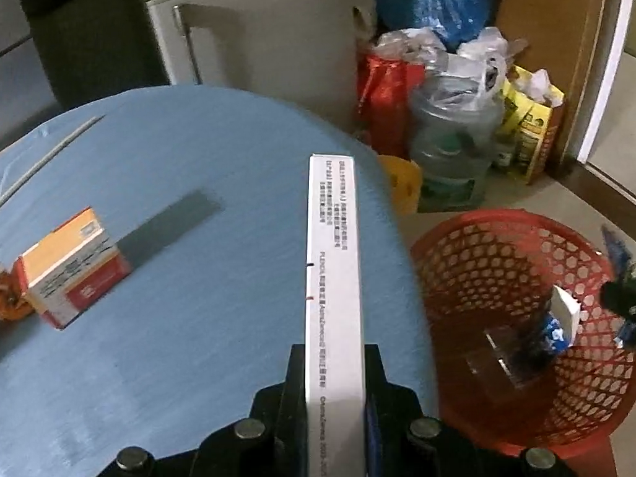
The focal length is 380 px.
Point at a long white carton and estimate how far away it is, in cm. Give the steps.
Location: (333, 292)
Opposite edges: (303, 355), (364, 359)
Size in pixels = sqrt((364 - 303)**2 + (359 - 355)**2) = 61 px
Physical size ~ 1.6 cm
Distance from the camera = focal length * physical size / size in pixels = 380 * 1.6 / 61 = 10.0 cm
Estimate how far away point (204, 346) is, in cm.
22.9
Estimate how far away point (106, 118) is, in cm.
47.2
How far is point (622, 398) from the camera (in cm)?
22.1
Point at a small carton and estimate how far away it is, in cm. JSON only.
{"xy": [562, 323], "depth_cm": 31.4}
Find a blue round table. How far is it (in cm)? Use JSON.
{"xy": [156, 329], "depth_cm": 23.9}
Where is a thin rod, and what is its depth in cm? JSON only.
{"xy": [20, 181], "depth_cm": 39.3}
